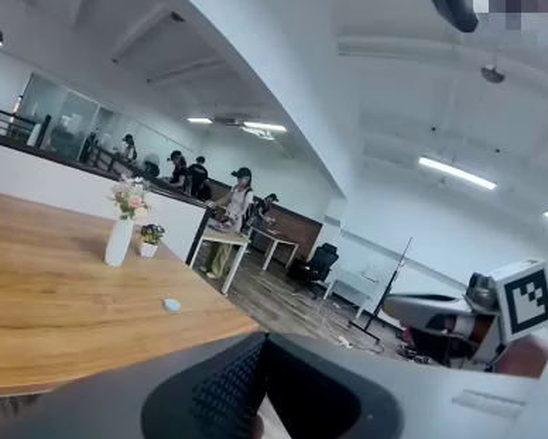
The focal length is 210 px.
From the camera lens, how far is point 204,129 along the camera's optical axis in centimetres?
613.1

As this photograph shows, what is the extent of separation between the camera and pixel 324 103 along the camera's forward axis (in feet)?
8.22

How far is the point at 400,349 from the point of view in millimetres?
2971

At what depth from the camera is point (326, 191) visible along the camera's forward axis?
5089 mm

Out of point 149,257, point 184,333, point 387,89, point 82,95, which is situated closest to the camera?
point 184,333

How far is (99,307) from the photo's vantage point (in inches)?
16.65

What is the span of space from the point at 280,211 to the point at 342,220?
5.385 feet

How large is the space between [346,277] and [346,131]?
2760 millimetres

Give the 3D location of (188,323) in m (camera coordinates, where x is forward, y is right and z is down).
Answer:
(0.563, -0.253, 0.310)

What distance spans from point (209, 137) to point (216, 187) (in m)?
1.65

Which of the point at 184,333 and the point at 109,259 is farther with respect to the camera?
the point at 109,259

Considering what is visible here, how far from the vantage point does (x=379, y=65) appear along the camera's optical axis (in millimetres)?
2270

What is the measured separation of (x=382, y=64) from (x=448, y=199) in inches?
120.41

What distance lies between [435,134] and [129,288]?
423.0cm

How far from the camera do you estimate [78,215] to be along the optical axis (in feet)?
2.76

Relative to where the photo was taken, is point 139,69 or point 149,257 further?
point 139,69

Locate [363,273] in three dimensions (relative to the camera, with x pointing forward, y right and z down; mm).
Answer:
(4235, 1892, 1114)

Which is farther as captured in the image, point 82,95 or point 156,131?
point 156,131

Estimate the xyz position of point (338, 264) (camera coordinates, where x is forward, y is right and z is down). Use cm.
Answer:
(444.3, 138.9, 96.5)

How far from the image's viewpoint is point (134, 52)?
3.63 metres

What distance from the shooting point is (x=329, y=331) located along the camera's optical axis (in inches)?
108.41

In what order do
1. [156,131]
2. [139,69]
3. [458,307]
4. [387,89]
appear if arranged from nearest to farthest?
[458,307], [387,89], [139,69], [156,131]

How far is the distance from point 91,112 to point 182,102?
2.65m
